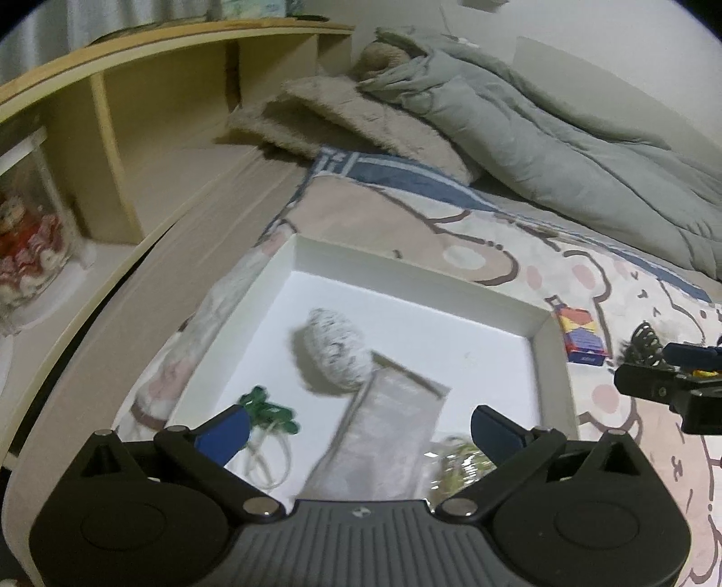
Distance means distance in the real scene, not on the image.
The straight-line distance between the point at column 322, row 130 and the point at column 510, row 193 is 43.4 cm.
The range from the camera to the point at column 441, row 452 is 24.6 cm.
The camera sees the point at column 278, row 233 at a depth of 39.6 cm.
